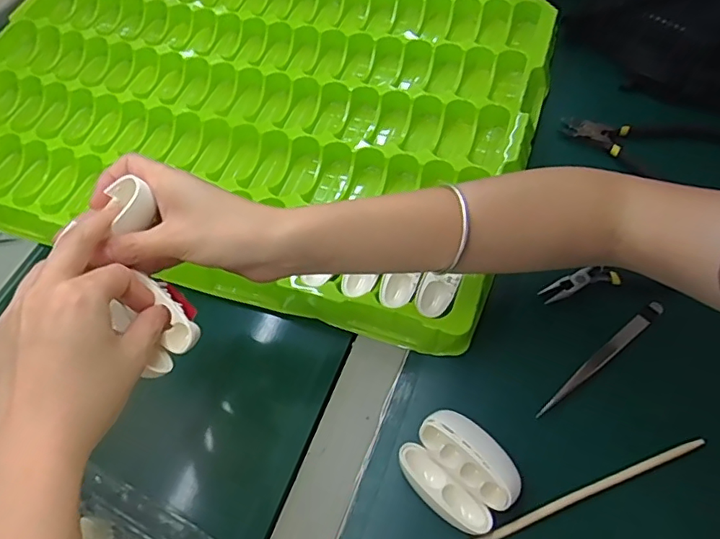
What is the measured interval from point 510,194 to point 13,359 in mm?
273

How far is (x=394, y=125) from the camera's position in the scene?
1.759ft

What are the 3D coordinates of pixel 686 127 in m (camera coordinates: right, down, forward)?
(0.293, -0.127, 0.486)

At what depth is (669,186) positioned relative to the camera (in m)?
0.328

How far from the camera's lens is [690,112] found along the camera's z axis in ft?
1.609

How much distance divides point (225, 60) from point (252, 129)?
10.7 cm

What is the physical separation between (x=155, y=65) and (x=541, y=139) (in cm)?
41.2

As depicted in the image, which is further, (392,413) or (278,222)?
(392,413)

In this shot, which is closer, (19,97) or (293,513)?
(293,513)

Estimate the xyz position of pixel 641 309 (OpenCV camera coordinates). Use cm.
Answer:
(21.1, 3.0, 40.6)

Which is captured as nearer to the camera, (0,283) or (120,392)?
(120,392)

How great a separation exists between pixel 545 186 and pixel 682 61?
0.920 ft

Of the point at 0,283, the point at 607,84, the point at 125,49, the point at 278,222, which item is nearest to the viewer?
the point at 278,222

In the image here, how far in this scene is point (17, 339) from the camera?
0.795ft

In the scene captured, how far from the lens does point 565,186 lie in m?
0.329

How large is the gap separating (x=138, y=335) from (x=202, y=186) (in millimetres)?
91

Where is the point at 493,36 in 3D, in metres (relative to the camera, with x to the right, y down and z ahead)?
(0.146, -0.254, 0.591)

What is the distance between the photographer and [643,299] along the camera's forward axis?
407 mm

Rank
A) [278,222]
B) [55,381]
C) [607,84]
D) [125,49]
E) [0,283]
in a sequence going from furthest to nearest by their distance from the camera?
[125,49]
[607,84]
[0,283]
[278,222]
[55,381]

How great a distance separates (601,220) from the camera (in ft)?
1.055

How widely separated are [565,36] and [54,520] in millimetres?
583

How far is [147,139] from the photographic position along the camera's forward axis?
0.533 meters

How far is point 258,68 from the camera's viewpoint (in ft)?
1.815
